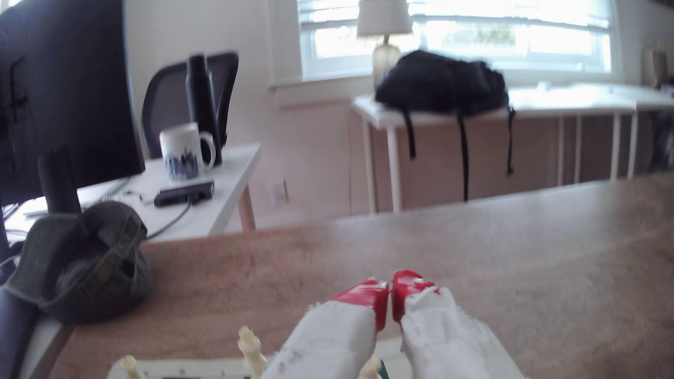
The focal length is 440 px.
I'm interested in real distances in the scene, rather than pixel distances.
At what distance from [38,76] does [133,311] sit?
1.063 ft

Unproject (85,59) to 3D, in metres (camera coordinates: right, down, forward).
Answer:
(-0.313, -0.162, 0.382)

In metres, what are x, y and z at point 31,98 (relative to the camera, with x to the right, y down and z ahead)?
(-0.405, -0.127, 0.373)

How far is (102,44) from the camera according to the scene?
1.257 ft

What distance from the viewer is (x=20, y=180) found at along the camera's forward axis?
1.312 feet

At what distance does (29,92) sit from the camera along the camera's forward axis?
369 millimetres

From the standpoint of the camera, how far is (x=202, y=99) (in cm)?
65.0

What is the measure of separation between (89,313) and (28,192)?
26.0 centimetres

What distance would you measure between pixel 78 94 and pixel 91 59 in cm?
4.5

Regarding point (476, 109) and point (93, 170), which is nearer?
point (93, 170)

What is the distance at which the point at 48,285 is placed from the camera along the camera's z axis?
12.65 inches

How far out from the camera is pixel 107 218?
368 millimetres

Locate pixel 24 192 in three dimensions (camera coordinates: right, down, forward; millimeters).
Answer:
(-440, -8, 407)

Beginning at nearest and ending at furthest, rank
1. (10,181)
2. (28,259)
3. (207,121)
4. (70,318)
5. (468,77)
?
1. (70,318)
2. (28,259)
3. (10,181)
4. (207,121)
5. (468,77)

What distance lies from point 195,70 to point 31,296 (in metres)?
0.463

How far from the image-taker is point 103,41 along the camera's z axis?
38.2cm

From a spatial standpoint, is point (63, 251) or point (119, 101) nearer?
point (63, 251)

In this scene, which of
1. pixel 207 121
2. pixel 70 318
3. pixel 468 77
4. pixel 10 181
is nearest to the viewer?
pixel 70 318

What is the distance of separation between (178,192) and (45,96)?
23.7 centimetres

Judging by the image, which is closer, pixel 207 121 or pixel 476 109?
pixel 207 121

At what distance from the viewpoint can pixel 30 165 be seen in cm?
39.9

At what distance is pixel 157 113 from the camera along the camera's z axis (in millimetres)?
789

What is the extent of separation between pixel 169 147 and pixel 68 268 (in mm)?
268
